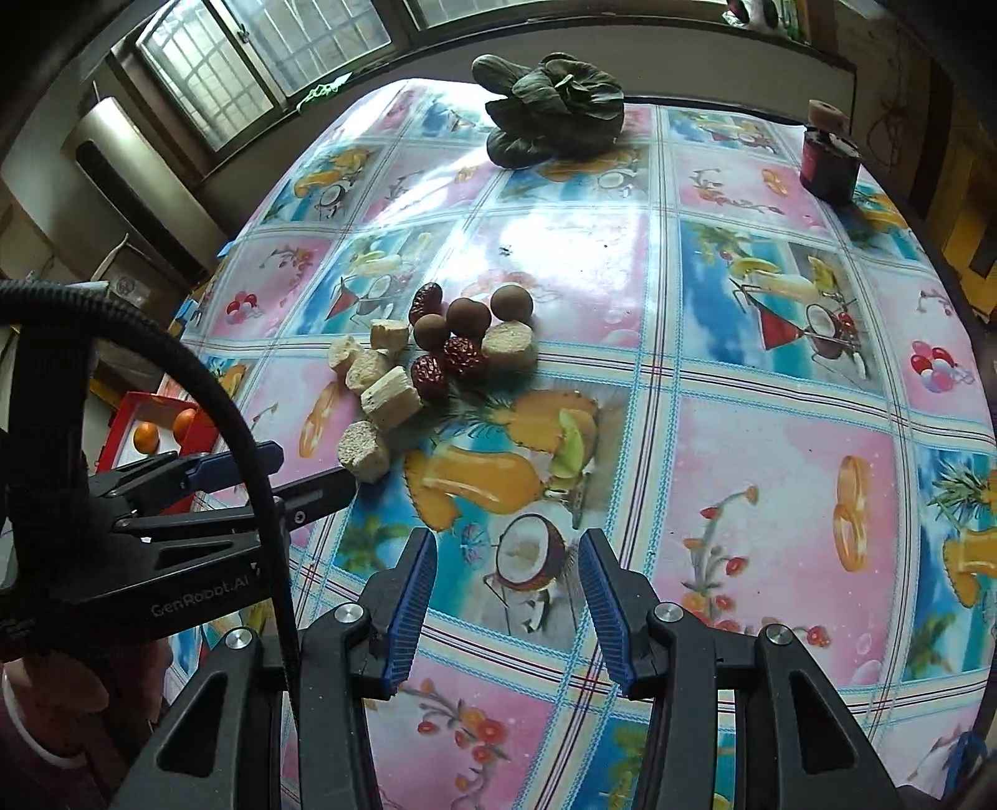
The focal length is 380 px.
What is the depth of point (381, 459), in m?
0.188
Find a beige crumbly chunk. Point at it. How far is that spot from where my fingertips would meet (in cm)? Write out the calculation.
Where the fingertips would meet: at (505, 548), depth ≈ 12.9 cm
Beige crumbly chunk: at (389, 400), depth ≈ 18.4 cm
Ahead = object depth - fingertip depth = 18.4 - 12.9 = 5.5 cm
Right of the fingertips ≈ -5.7 cm
Down from the fingertips ≈ -5.7 cm
Distance = sqrt(ahead^2 + right^2 + down^2) = sqrt(5.5^2 + (-5.7)^2 + (-5.7)^2) = 9.8 cm
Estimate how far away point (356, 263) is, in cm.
29.6
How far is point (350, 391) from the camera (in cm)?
22.8
